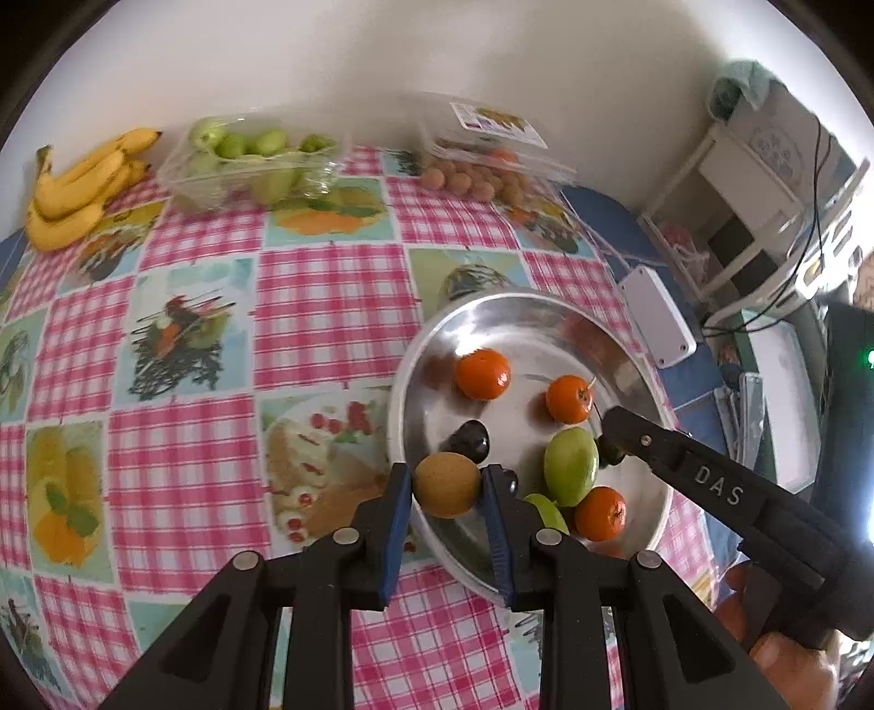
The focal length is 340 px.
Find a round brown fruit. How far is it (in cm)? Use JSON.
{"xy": [447, 479], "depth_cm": 11.3}
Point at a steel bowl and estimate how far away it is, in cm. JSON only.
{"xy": [547, 338], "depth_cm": 27.2}
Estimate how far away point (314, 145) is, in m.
0.266
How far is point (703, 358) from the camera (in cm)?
37.4
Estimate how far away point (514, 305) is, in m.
0.250
